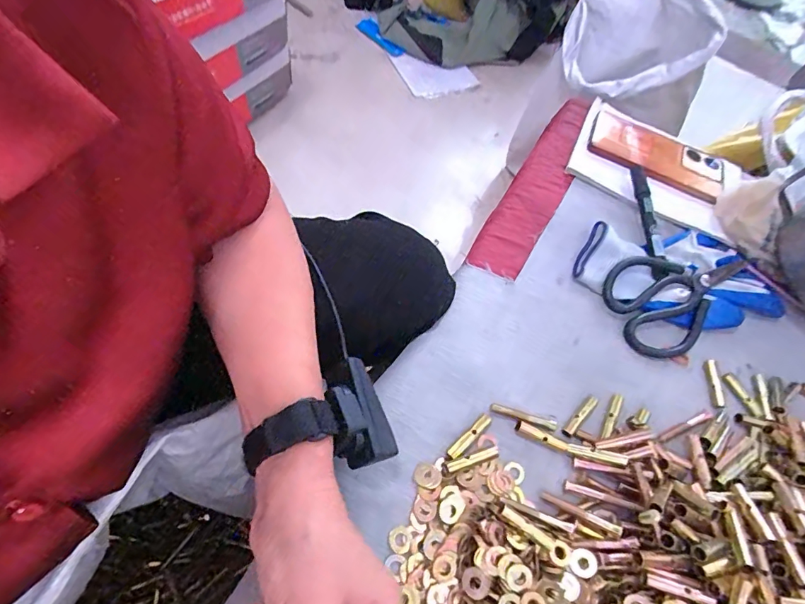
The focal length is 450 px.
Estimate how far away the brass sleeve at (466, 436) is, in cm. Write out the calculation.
Edge pixels: (490, 416), (447, 458)
Real size across the line of sight ≈ 4.6 cm
Apparent size = √((490 − 447)² + (458 − 416)²) = 60 px
Distance = focal length × real size / apparent size = 450 × 4.6 / 60 = 34.5 cm
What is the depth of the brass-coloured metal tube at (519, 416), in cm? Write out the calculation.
Edge pixels: (490, 405), (557, 426)
Real size across the line of sight ≈ 5.5 cm
Apparent size = √((557 − 490)² + (426 − 405)²) = 70 px
Distance = focal length × real size / apparent size = 450 × 5.5 / 70 = 35.4 cm
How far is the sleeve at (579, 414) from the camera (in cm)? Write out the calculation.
Edge pixels: (595, 397), (565, 435)
Real size across the line of sight ≈ 4.1 cm
Apparent size = √((595 − 565)² + (435 − 397)²) = 48 px
Distance = focal length × real size / apparent size = 450 × 4.1 / 48 = 38.4 cm
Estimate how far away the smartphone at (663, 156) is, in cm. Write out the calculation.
Edge pixels: (591, 128), (722, 186)
Real size across the line of sight ≈ 17.3 cm
Apparent size = √((722 − 591)² + (186 − 128)²) = 143 px
Distance = focal length × real size / apparent size = 450 × 17.3 / 143 = 54.4 cm
